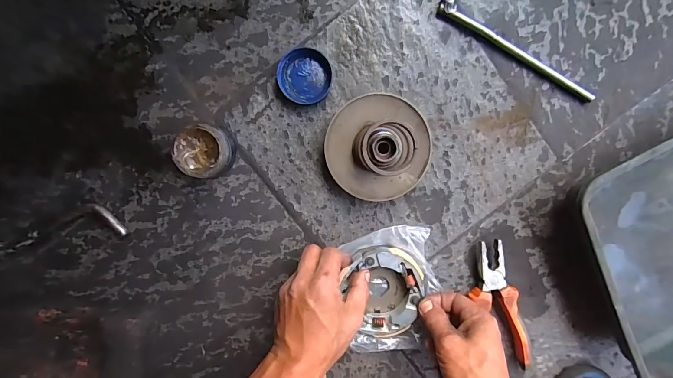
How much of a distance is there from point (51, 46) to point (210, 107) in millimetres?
191

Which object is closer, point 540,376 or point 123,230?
point 123,230

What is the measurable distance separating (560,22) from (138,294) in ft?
1.960

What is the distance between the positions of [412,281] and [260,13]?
0.355 m

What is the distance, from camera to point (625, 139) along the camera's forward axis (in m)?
0.414

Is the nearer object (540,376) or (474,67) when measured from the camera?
(474,67)

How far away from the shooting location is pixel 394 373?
44.9 cm

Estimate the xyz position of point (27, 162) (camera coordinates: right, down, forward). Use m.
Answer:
(-0.360, -0.031, 0.397)

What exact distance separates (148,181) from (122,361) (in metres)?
0.202

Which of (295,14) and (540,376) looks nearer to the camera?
(295,14)

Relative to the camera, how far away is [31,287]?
40.8cm

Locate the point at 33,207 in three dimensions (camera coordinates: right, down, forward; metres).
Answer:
(-0.358, 0.022, 0.403)

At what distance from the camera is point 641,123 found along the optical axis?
41.2 cm

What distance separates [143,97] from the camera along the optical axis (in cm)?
39.4

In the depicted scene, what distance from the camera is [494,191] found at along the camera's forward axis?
420 millimetres

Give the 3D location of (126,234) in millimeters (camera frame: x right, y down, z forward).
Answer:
(-251, 54, 407)

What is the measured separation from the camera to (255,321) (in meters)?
0.436

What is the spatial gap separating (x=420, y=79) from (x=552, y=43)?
159 millimetres

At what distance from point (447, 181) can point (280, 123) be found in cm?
21.2

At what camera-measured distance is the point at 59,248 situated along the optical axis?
0.411m

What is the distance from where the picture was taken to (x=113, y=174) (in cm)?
40.5
